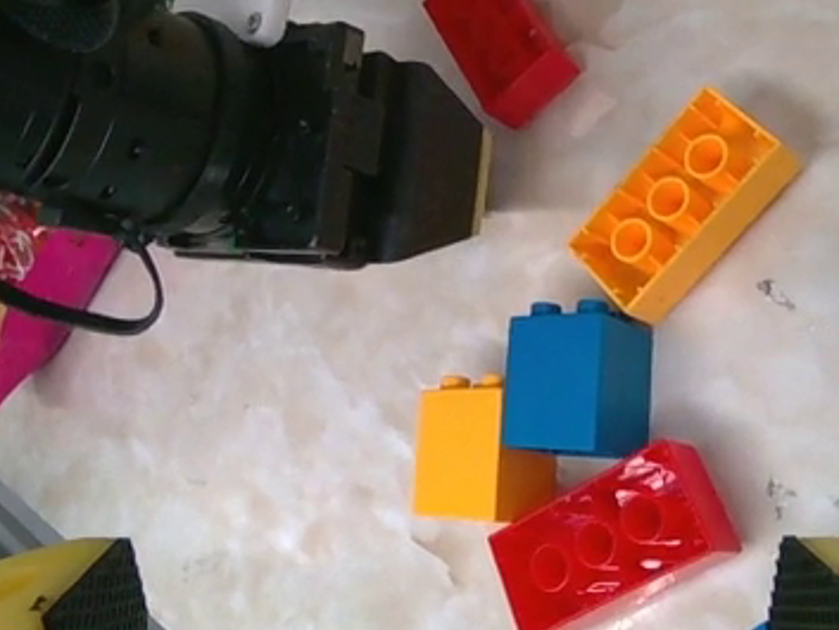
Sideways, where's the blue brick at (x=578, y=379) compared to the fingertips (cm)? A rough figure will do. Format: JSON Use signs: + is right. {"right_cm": 3}
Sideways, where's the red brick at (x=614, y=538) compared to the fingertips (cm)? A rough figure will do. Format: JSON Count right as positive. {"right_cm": 4}
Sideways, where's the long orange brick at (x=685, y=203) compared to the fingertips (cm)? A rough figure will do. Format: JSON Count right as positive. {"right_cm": 7}
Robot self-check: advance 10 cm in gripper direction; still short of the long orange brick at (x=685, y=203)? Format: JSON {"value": true}
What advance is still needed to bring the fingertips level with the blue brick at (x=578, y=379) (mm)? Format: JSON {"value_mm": 148}
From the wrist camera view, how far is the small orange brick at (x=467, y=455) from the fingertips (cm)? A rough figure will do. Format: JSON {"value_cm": 19}
